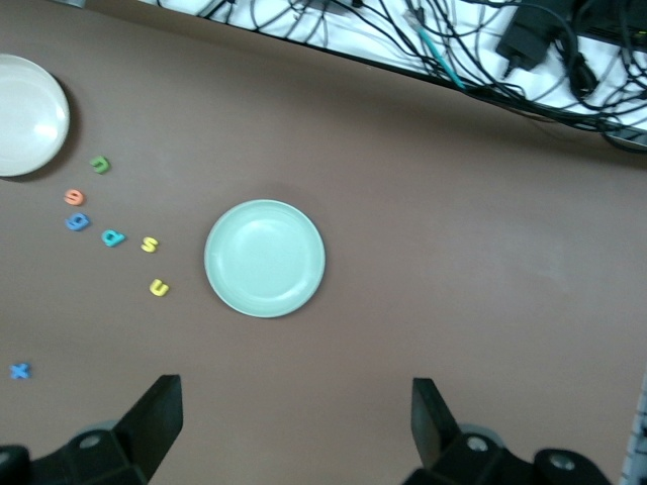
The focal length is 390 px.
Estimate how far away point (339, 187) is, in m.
0.69
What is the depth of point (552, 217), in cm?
71.8
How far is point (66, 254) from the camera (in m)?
0.66
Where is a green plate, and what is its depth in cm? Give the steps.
Location: (264, 252)
Edge pixels: (204, 259), (325, 259)
Apparent span = 325 − 204 = 121 px
Physical span ≈ 20.2 cm
Distance = focal length × physical span ÷ apparent span = 390 × 20.2 ÷ 121 = 65.1 cm
